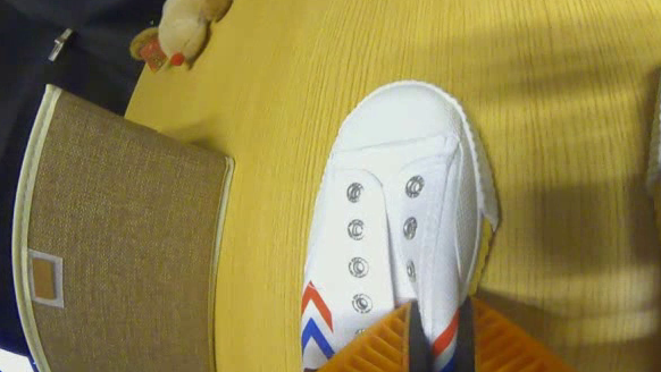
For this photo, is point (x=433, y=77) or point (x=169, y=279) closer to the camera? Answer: Point (x=433, y=77).
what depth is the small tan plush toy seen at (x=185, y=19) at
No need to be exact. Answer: 459 millimeters.
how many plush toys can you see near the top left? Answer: there's one plush toy up there.
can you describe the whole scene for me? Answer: a white lace-less sneaker with metal eyelets and red and blue stripes sits on a yellowish wooden surface, with orange gripper fingers reaching in from the bottom. on the left there's a brown woven fabric item with pale trim and a small tag, and a tan plush toy lies near the top left. part of another white object shows at the right edge.
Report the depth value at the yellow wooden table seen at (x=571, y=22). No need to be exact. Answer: 155 millimeters.
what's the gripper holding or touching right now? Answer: its orange fingers are at the white shoe with the red and blue stripes, and they look to be on or around it.
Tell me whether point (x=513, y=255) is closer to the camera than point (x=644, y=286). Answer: No.
